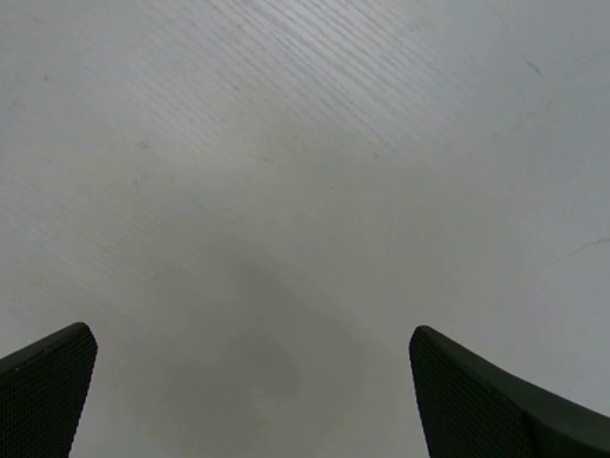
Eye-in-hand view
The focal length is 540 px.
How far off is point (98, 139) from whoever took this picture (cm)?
30.7

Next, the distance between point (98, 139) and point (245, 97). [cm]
8.7

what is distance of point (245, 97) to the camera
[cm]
30.8

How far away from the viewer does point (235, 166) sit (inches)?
12.4

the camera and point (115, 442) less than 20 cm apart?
No.

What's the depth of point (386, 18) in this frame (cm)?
30.6

